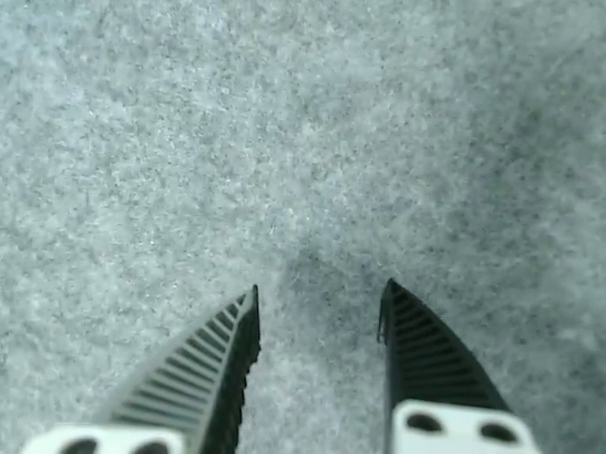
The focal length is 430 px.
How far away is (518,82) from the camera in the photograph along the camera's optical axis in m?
0.132

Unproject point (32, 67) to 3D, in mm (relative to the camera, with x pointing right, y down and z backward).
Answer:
(-93, -56, -149)

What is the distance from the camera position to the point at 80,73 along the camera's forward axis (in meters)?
0.148

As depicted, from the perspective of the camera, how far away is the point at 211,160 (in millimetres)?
147

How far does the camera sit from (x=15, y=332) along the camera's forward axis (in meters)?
0.157

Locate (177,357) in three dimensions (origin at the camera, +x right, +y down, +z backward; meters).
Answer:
(-0.027, 0.028, -0.094)

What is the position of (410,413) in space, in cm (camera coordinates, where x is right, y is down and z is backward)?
(1.8, 3.1, -7.2)

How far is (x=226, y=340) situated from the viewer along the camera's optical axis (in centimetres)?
10.1

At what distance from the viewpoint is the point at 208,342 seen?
0.099 meters

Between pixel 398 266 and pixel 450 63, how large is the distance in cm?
6.6

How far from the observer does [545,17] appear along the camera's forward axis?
0.129 m

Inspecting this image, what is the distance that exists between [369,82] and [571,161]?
0.067m

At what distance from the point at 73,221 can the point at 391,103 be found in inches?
4.62

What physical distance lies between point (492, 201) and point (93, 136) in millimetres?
137

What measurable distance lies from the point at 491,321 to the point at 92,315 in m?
0.140

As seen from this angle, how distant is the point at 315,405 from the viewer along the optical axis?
5.98 inches

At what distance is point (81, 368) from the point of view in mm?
158

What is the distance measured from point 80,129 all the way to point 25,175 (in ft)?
0.086
